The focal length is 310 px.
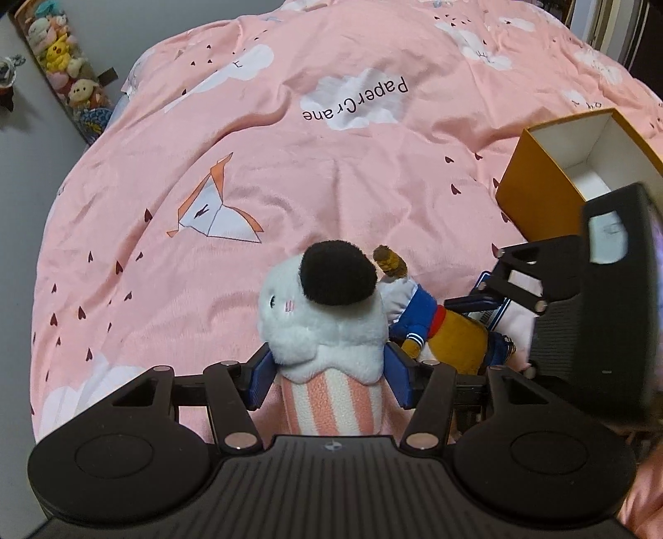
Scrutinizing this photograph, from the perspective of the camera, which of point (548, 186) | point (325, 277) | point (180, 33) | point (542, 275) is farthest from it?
point (180, 33)

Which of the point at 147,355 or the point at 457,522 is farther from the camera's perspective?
the point at 147,355

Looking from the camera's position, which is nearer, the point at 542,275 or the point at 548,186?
the point at 542,275

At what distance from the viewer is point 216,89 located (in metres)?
0.37

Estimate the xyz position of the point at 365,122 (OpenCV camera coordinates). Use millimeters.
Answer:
(47, -227, 410)

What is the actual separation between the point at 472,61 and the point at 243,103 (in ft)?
1.32

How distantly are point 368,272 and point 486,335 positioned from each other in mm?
148

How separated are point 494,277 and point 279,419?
0.556 feet

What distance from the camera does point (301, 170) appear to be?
0.31 m

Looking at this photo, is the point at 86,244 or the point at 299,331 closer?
the point at 299,331

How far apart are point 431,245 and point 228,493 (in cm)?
27.6

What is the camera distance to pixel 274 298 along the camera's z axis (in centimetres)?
14.7

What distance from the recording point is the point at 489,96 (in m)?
0.38

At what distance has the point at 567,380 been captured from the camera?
0.385 ft

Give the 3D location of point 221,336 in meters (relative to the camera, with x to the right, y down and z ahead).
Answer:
(-0.073, 0.038, 0.192)

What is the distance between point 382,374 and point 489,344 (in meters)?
0.13

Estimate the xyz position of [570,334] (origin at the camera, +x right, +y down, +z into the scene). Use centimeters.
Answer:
(12.5, 3.0, 12.6)

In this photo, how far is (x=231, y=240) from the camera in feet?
0.82

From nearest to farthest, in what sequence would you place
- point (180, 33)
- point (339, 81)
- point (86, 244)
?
point (86, 244)
point (339, 81)
point (180, 33)

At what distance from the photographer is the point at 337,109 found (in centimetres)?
40.8

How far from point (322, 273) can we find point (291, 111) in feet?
1.19

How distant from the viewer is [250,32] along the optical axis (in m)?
0.56

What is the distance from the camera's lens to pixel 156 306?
21.1 cm
